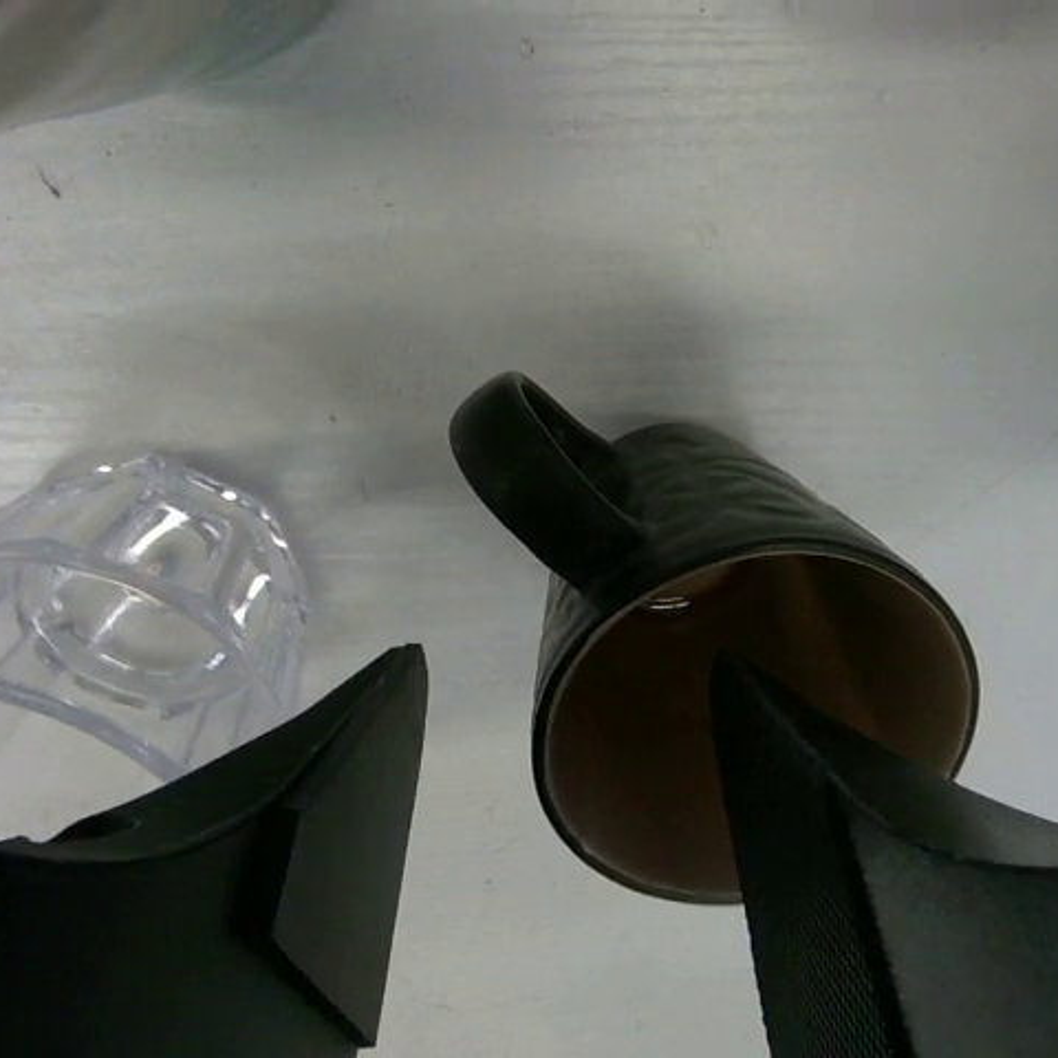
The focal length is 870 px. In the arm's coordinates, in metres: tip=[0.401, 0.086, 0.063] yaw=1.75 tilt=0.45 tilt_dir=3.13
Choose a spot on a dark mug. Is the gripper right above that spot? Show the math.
Dark mug: pixel (688, 552)
Going straight down, the gripper lands at: (562, 647)
Gap right in the image ≈ 0.015 m
Gap up in the image ≈ 0.028 m
Image right, in the arm's axes = (cos(yaw), sin(yaw)) = (cos(1.75), sin(1.75)) = (-0.178, 0.984)
Image up, in the arm's axes = (-sin(yaw), cos(yaw)) = (-0.984, -0.178)
Move = gap right * image right + gap up * image up = 0.015 * (-0.178, 0.984) + 0.028 * (-0.984, -0.178) = (-0.030, 0.010) m
New position = tip + move = (0.401, 0.086) + (-0.030, 0.010) = (0.371, 0.096) m
Distance to move = sqrt((-0.030)^2 + 0.010^2) = 0.032 m
Lined up (within 0.02 m)? 0.032 >= 0.02, so no
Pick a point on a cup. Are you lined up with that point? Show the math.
Cup: pixel (100, 638)
Going straight down, the gripper lands at: (562, 647)
Gap right in the image ≈ -0.103 m
Gap up in the image ≈ -0.025 m
Image right, in the arm's axes = (cos(yaw), sin(yaw)) = (cos(1.75), sin(1.75)) = (-0.178, 0.984)
Image up, in the arm's axes = (-sin(yaw), cos(yaw)) = (-0.984, -0.178)
Move = gap right * image right + gap up * image up = -0.103 * (-0.178, 0.984) + (-0.025) * (-0.984, -0.178) = (0.043, -0.097) m
New position = tip + move = (0.401, 0.086) + (0.043, -0.097) = (0.444, -0.011) m
Distance to move = sqrt(0.043^2 + (-0.097)^2) = 0.106 m
Lined up (within 0.02 m)? 0.106 >= 0.02, so no
